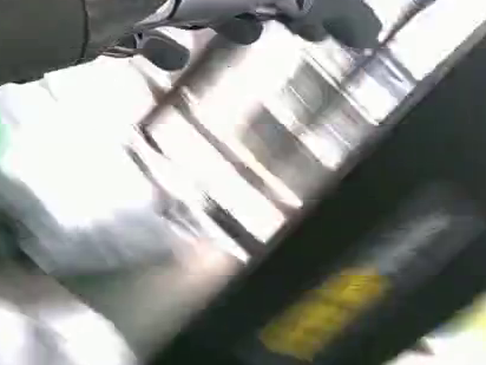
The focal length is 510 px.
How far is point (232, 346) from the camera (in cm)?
41.1
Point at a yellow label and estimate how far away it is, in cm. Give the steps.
Location: (301, 332)
Edges: (277, 353), (369, 269)
Apparent span = √((369 - 277)² + (353 - 269)²) = 125 px
Actual span ≈ 10.1 cm
Depth = focal length × actual span / apparent span = 510 × 10.1 / 125 = 41.2 cm
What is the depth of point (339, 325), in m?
0.394
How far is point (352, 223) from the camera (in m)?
0.375
